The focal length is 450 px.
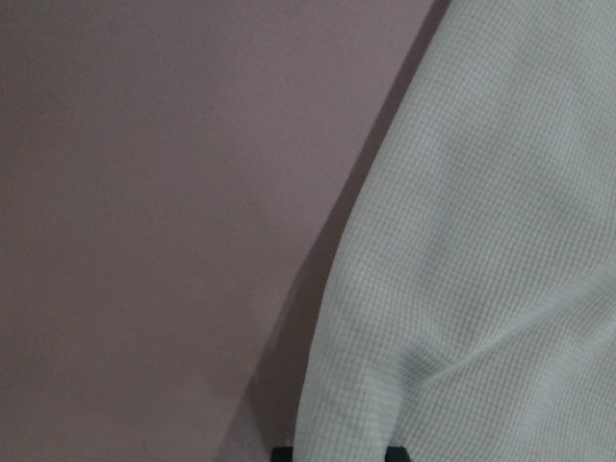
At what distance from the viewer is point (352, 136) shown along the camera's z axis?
0.165m

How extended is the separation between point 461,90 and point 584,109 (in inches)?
2.12

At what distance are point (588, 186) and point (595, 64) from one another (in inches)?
1.96

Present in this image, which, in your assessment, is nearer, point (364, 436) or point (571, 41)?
point (364, 436)

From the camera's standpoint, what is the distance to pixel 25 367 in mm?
151

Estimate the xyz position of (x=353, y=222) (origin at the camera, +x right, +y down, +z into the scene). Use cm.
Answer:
(1.6, -0.4, 16.2)

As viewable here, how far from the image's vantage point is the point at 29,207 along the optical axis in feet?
0.493

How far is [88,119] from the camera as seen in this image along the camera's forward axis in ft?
0.500

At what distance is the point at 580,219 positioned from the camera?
0.174 metres

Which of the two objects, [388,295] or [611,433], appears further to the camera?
[611,433]

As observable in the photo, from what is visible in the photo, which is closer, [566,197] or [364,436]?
[364,436]

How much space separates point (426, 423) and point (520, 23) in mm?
154

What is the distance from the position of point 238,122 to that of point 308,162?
29 mm

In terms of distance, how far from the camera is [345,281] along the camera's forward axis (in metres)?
0.157

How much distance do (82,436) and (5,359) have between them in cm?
3.7

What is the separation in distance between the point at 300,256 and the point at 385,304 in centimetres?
3.5

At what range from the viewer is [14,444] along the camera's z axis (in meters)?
0.150

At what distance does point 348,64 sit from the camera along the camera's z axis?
0.538 feet

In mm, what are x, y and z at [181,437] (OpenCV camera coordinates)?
(-45, 72, 158)

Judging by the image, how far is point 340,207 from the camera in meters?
0.165

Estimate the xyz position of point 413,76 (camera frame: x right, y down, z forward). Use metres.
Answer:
(0.039, -0.059, 0.168)
